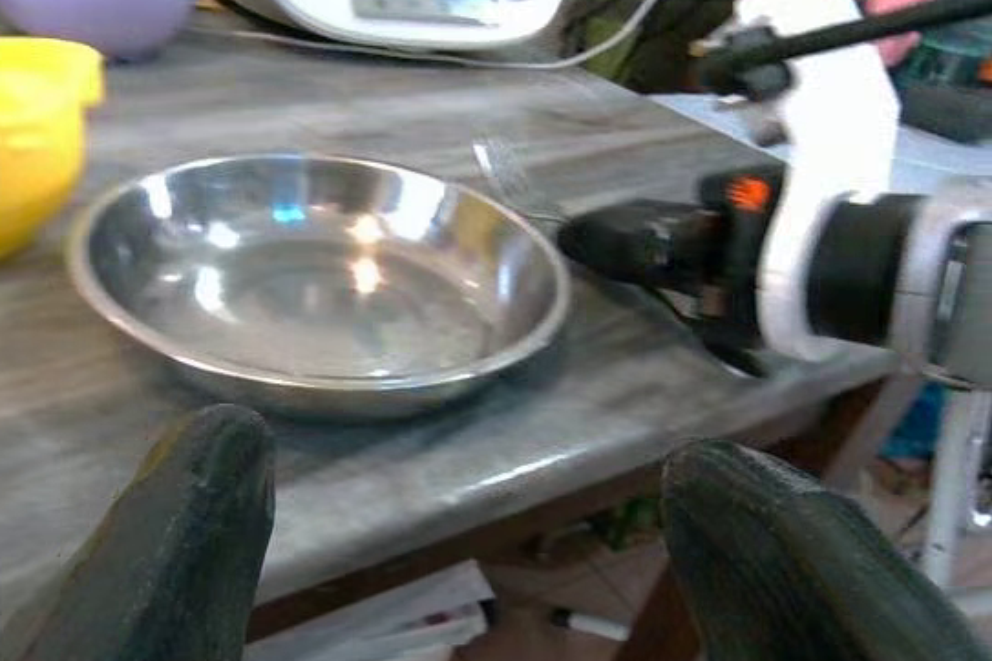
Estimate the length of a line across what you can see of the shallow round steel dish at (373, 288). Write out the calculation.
True size ~ 15.7 cm
Edge pixels: (70, 272), (568, 299)
Size in pixels = sqrt((568 - 70)**2 + (299 - 272)**2) = 499 px
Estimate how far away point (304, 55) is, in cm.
54.3
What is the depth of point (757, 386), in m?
0.270
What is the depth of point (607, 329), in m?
0.288
